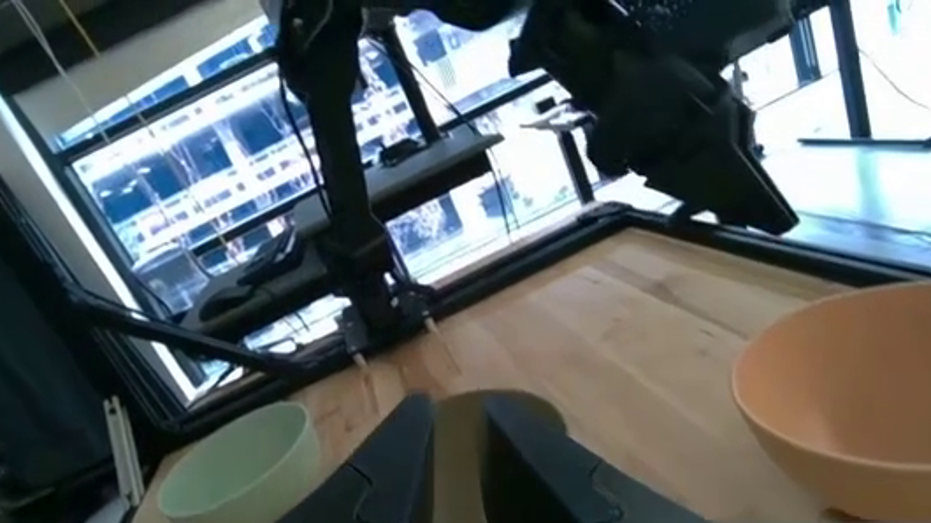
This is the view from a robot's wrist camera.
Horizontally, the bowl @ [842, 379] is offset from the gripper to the right.
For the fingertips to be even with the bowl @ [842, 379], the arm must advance 214 millimeters.
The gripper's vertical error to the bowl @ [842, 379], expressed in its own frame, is 101 millimeters down.
